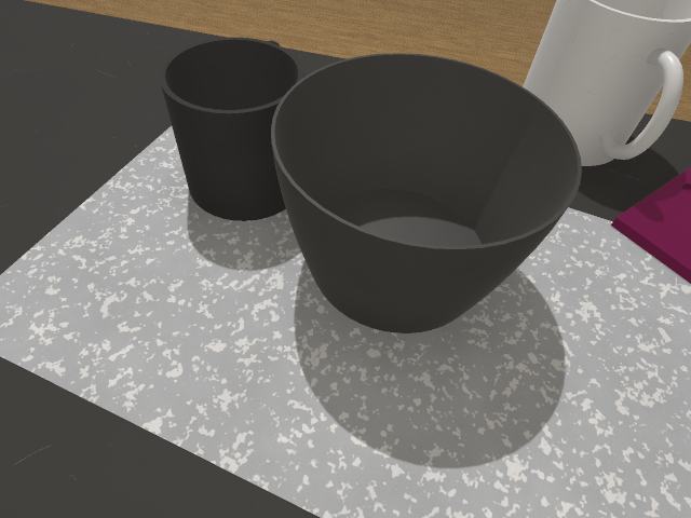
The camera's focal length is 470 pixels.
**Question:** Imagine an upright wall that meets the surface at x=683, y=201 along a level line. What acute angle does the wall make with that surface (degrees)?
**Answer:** approximately 90°

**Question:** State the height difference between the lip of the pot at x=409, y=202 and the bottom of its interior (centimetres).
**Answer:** approximately 9cm

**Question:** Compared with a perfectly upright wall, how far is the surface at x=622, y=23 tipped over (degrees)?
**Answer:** approximately 0°

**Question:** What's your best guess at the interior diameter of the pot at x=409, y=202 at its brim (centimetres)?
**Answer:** approximately 14cm

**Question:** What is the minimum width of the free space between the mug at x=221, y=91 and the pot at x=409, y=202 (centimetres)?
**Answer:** approximately 1cm

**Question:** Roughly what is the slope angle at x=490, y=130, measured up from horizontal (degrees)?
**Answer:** approximately 81°

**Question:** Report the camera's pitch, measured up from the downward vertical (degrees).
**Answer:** approximately 39°

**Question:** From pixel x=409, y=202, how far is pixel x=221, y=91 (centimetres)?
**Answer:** approximately 14cm

